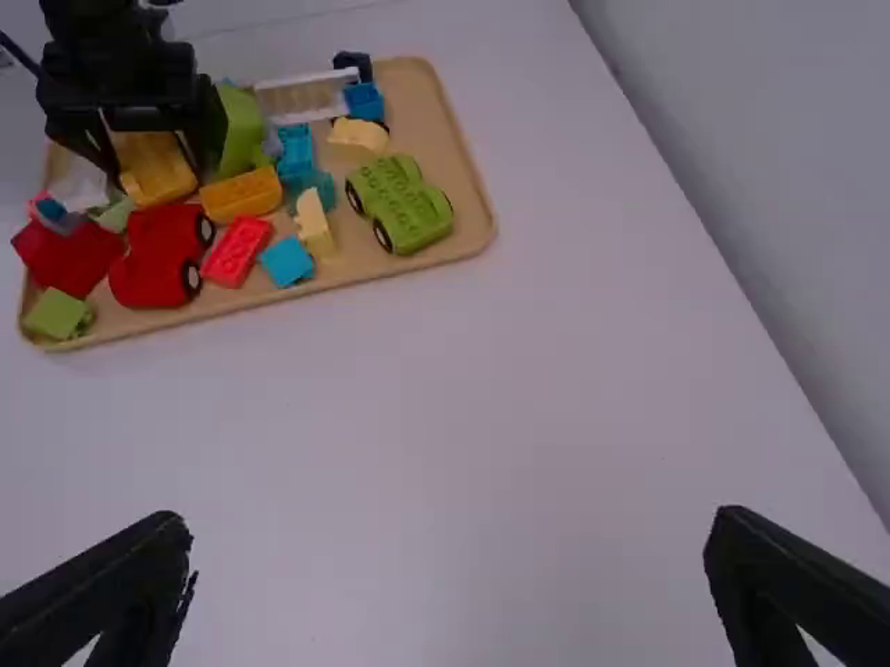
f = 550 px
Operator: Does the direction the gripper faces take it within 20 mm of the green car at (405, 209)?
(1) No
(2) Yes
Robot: 1
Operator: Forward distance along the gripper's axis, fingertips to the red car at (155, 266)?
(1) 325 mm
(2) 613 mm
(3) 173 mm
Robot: 1
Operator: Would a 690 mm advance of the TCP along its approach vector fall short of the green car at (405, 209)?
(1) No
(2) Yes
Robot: 1
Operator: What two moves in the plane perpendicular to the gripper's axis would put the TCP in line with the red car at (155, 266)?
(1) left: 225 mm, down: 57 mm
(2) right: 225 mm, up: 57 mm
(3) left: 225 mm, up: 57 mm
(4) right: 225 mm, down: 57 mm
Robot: 1
